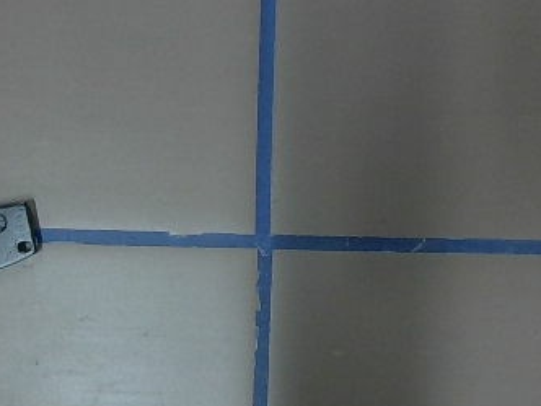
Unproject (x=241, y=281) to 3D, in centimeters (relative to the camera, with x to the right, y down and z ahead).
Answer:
(-1.9, 5.2, 50.4)

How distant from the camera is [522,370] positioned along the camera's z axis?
510mm

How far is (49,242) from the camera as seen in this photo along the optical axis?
0.500m

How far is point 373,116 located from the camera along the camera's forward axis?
0.507 meters

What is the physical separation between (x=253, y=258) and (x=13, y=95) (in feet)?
0.622

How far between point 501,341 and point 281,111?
0.702ft

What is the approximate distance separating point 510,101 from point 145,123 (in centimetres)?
24.0

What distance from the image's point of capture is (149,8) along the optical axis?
0.502 metres

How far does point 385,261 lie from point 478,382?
105mm

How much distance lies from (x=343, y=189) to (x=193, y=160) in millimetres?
101

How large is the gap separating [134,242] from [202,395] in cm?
11.4

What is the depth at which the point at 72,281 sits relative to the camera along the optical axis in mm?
500

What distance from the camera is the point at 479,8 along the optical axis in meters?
0.509

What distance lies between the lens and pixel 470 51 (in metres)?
0.509

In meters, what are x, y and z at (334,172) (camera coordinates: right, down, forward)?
(0.043, -0.020, 0.506)

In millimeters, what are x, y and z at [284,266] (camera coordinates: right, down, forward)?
(9, 43, 505)

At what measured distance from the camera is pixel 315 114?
506 mm

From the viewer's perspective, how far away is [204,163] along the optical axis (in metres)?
0.503
